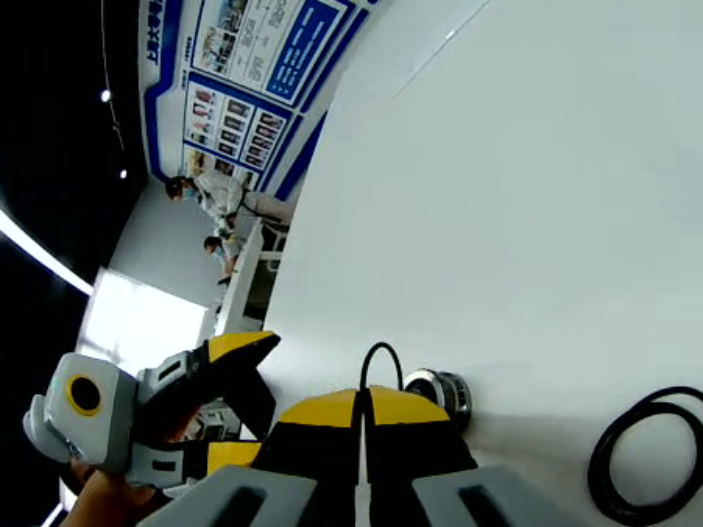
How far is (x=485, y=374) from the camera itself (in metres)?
0.144

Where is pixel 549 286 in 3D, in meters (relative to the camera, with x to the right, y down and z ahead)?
(0.086, 0.012, 0.126)

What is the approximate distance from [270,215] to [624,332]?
228.1 centimetres

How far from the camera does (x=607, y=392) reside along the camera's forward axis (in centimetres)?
8.5

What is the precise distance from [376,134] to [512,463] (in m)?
0.413

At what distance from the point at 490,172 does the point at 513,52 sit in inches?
4.29

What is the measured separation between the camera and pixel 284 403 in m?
0.405

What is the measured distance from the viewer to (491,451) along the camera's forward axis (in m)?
0.121

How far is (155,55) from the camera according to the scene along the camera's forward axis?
2.075 m

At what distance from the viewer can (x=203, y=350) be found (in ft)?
0.626

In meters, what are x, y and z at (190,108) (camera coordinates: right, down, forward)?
(-1.598, -1.480, 2.703)

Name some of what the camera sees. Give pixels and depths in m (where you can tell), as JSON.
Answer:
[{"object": "ring", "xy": [377, 360]}, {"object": "wheel", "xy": [441, 392], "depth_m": 0.141}]

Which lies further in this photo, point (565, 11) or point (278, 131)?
point (278, 131)

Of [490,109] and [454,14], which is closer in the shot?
[490,109]

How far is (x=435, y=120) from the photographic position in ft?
0.911

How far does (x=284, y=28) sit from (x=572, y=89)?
2.396 m

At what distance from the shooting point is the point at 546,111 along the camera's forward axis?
0.151 m

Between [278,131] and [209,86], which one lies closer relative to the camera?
[209,86]
